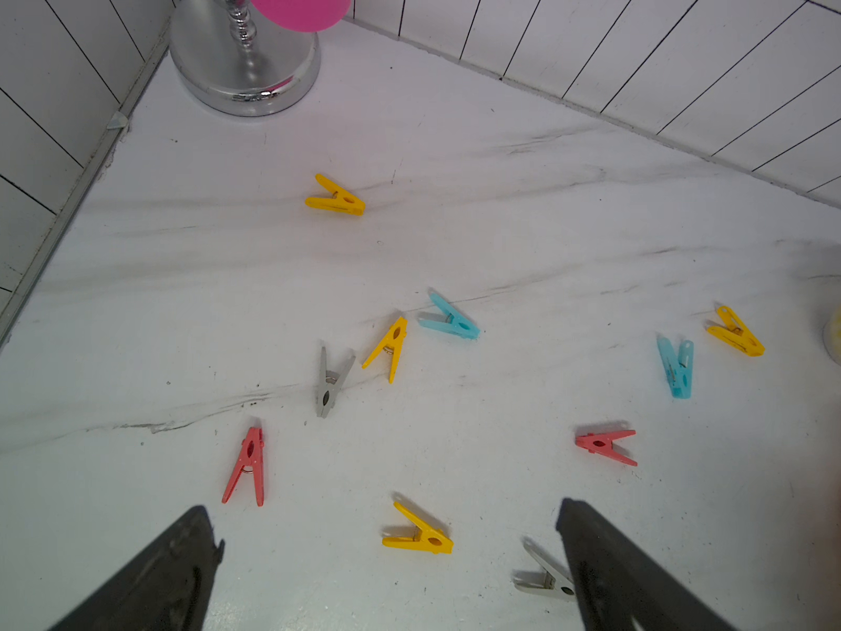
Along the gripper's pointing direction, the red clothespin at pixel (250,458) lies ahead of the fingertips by 140 mm.
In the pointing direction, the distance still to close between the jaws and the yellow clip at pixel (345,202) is 289 mm.
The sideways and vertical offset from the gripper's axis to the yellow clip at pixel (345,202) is 28 mm left and 25 mm up.
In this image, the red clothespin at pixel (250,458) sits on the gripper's left.
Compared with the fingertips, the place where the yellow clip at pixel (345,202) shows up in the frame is higher.
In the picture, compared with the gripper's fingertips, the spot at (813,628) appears lower.
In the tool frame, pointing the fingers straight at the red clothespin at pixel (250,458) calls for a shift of 99 mm left and 134 mm down.
